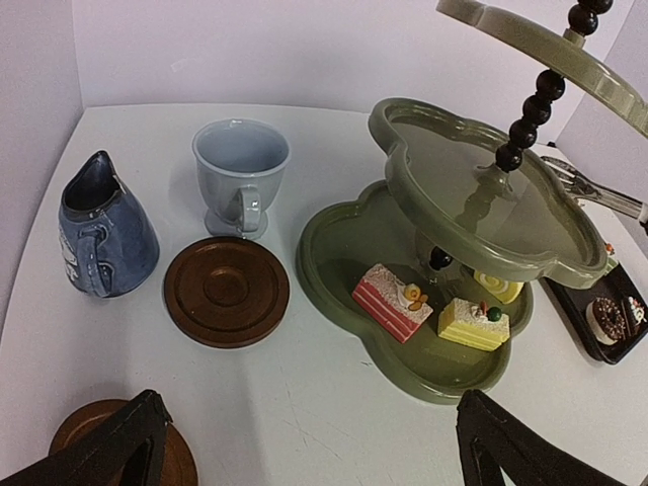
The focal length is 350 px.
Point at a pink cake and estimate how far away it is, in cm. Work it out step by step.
Position in the image: (379, 291)
Edges: (364, 274), (420, 325)
Size in pixels = √((420 - 364)² + (325 - 274)²) = 76 px
True size ≈ 6.4 cm
Depth = focal length · true size / size in pixels = 350 · 6.4 / 76 = 29.5 cm
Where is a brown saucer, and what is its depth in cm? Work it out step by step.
Position in the image: (226, 284)
Edges: (164, 292), (289, 292)
Size in pixels = 289 - 164 = 125 px
True size ≈ 10.7 cm
Depth = focal length · true size / size in pixels = 350 · 10.7 / 125 = 30.0 cm
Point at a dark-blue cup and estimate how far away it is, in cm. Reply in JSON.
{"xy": [108, 240], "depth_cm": 22.9}
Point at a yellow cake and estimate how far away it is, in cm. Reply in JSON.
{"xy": [464, 324], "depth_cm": 28.5}
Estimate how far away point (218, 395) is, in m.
0.232
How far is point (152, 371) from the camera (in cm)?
23.1
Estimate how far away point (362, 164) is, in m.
0.474
